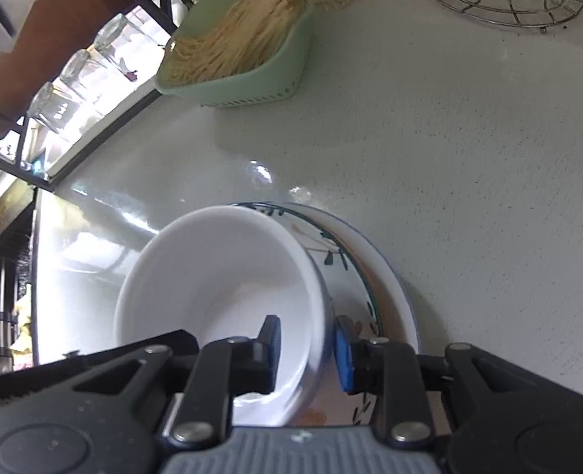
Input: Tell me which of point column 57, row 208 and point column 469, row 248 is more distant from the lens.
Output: point column 57, row 208
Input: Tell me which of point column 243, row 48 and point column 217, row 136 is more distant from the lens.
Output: point column 217, row 136
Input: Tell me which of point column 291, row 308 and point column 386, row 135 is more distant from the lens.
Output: point column 386, row 135
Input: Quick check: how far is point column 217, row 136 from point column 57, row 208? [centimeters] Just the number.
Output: 27.5
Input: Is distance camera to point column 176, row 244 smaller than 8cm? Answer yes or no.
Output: No
